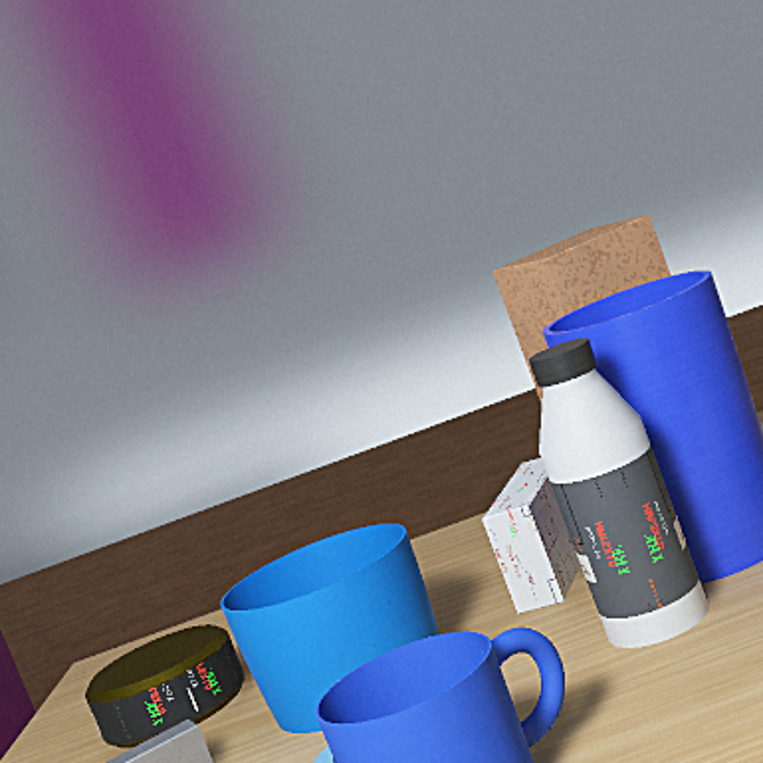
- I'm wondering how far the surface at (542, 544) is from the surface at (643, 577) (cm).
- 11.0 cm.
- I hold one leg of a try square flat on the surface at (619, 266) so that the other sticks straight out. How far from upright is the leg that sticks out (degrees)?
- 90°.
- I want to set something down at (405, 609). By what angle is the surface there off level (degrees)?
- 87°.
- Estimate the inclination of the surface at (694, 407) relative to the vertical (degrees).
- 2°.
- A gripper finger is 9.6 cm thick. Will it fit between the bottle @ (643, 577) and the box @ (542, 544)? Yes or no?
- No.
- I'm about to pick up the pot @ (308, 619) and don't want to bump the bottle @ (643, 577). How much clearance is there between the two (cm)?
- 9.1 cm.
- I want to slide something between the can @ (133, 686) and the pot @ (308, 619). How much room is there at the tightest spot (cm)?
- 4.4 cm.
